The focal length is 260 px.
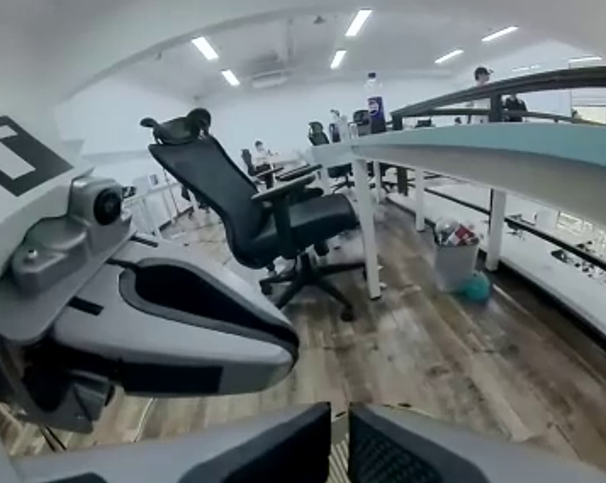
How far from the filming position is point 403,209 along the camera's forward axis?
2.507 m

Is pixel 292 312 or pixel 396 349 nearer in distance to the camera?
pixel 396 349

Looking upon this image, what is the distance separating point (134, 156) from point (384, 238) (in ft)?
13.482

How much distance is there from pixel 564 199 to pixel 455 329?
924mm

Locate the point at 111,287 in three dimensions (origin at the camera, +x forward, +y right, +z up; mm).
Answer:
(100, -85, -18)

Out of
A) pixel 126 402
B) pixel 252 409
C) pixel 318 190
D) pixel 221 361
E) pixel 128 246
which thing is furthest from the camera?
pixel 318 190

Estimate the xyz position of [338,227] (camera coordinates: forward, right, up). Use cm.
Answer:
(105.7, 14.8, 5.8)

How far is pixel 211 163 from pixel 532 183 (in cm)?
131.9

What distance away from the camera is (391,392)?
70.9 cm

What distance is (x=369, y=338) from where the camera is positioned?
97.2cm

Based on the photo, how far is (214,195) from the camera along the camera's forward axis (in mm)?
1084

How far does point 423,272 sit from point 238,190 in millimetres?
1103

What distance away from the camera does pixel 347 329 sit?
41.77 inches

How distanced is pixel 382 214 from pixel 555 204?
7.964 feet

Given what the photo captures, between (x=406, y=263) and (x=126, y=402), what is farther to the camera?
(x=406, y=263)

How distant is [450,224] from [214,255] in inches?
83.83

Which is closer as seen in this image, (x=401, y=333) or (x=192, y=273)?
(x=192, y=273)

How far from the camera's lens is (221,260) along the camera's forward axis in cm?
232.4

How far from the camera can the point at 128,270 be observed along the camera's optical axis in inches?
4.48

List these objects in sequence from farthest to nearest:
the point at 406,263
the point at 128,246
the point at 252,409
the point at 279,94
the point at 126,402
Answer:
the point at 279,94
the point at 406,263
the point at 126,402
the point at 252,409
the point at 128,246

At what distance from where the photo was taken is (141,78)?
3.795m

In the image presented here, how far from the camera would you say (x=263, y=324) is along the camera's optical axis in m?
0.126

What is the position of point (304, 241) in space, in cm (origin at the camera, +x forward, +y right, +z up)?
(106.7, 0.7, 0.1)
